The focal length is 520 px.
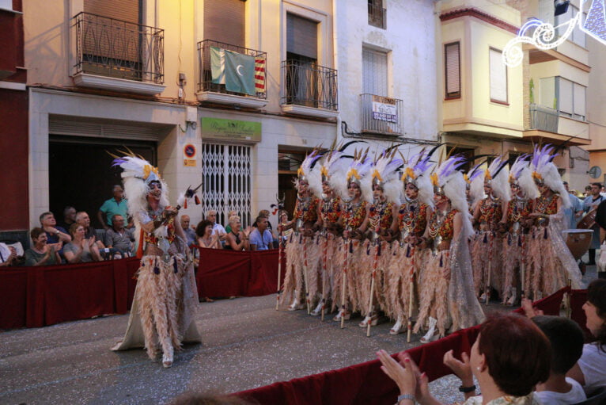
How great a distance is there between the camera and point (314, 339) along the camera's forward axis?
251 inches

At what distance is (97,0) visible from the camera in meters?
10.8

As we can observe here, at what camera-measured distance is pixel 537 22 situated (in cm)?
1217

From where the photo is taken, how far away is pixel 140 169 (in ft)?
19.0

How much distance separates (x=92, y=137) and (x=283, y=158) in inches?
209

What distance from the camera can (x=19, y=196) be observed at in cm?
962

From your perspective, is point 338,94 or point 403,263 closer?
point 403,263

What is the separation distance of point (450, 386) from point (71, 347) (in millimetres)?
4324

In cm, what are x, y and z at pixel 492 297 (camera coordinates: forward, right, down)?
(901, 328, 165)

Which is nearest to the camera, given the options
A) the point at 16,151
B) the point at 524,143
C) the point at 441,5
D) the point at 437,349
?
the point at 437,349

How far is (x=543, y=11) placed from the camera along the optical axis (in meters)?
21.6

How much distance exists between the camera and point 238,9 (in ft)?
42.6

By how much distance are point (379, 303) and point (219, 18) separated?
339 inches

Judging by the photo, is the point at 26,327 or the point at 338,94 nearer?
the point at 26,327

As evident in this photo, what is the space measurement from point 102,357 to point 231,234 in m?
4.79

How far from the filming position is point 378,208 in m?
7.13

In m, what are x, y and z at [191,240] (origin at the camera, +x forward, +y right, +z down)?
(9.56, -2.05, 0.70)

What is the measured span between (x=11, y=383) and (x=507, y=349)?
4762 mm

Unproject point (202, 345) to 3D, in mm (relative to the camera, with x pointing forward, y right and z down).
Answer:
(6145, -1193, 1693)

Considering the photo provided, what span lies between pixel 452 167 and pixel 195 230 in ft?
19.5

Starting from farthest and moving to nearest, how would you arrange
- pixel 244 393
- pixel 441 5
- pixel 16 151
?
pixel 441 5, pixel 16 151, pixel 244 393

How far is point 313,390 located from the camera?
2.72 m

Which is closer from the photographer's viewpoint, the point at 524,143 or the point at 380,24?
the point at 380,24
